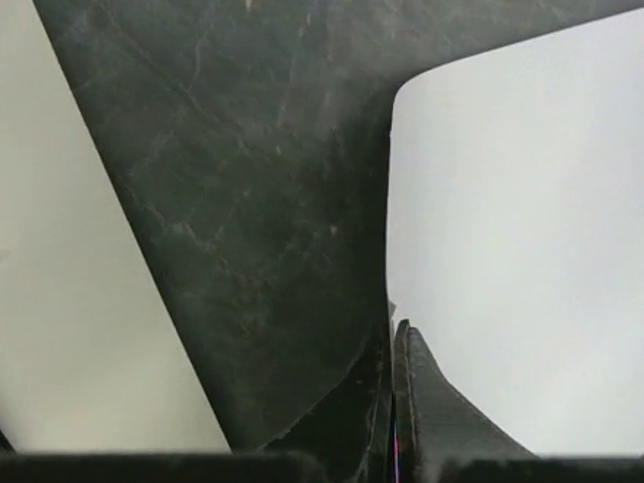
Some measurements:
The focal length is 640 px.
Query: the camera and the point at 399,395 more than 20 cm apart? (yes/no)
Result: No.
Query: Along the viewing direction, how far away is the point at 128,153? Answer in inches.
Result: It's about 7.0 in away.
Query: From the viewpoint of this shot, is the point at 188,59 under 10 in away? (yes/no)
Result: Yes.
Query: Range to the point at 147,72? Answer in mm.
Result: 176 mm from the camera.
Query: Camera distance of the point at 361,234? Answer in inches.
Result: Maybe 9.2 in.
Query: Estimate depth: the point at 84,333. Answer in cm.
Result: That's 18.2 cm.
